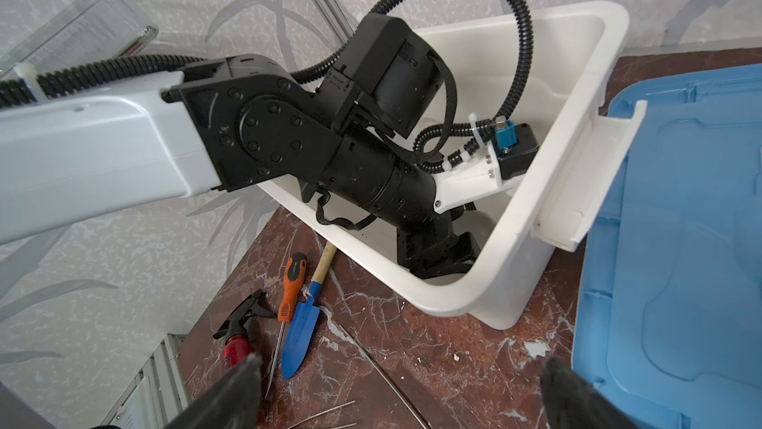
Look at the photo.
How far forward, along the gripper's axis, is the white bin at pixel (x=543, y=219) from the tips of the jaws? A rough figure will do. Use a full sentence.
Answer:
The white bin at pixel (x=543, y=219) lies ahead of the gripper tips, along the gripper axis, by 9 centimetres.
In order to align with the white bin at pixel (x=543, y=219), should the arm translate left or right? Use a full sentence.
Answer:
Aligning the TCP with the white bin at pixel (x=543, y=219) requires a shift to the right.
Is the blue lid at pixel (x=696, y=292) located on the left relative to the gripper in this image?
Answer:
no
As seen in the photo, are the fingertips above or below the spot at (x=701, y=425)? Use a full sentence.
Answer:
The fingertips appear above the spot at (x=701, y=425) in the photo.
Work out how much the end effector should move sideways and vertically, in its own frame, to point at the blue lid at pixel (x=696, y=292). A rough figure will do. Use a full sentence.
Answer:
Aligning the claw with the blue lid at pixel (x=696, y=292) in the gripper's frame takes 24 centimetres right and 7 centimetres down.
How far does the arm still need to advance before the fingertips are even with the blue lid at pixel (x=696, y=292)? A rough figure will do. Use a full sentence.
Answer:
Moving straight along its axis, the tool tip reaches the level of the blue lid at pixel (x=696, y=292) after 11 centimetres.
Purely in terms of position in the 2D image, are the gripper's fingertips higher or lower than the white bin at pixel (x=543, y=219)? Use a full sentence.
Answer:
The gripper's fingertips are lower in the 2D image.
